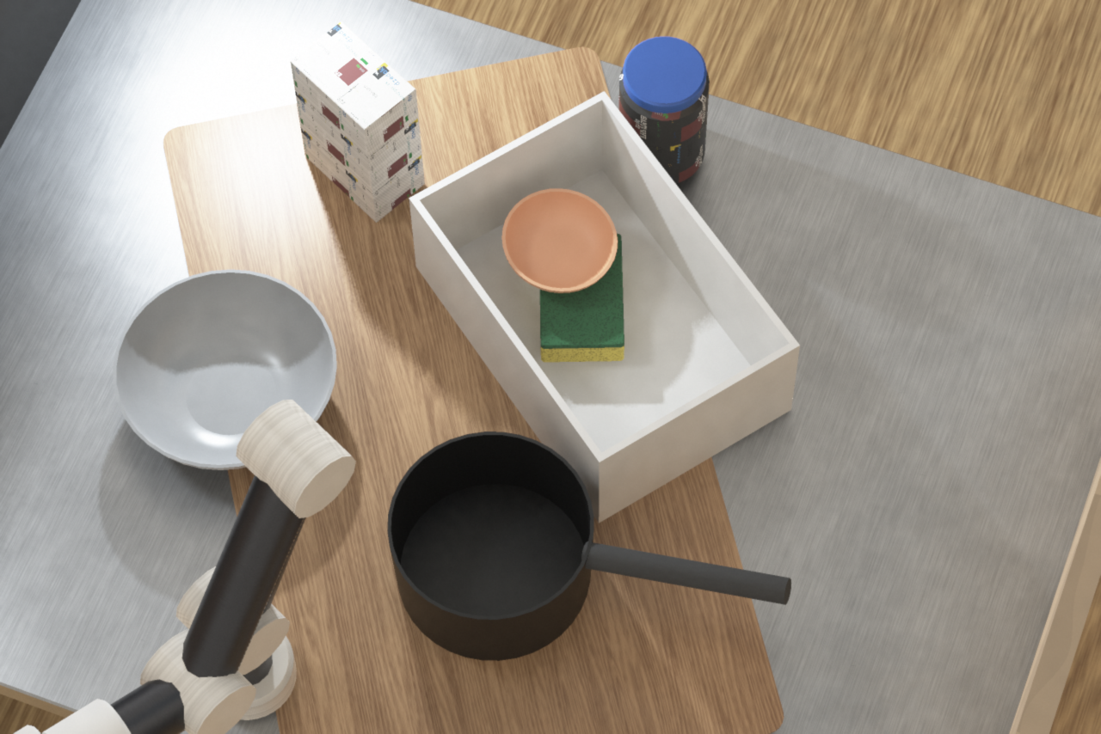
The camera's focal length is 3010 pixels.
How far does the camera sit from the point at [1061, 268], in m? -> That's 2.69 meters.
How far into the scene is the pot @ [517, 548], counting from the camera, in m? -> That's 2.56 meters.
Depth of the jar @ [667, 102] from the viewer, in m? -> I'd say 2.61 meters.
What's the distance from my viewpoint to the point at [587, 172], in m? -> I'd estimate 2.72 meters.
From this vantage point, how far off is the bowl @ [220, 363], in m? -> Approximately 2.64 meters.
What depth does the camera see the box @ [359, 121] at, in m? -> About 2.58 meters from the camera.
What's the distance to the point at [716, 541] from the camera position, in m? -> The depth is 2.56 meters.
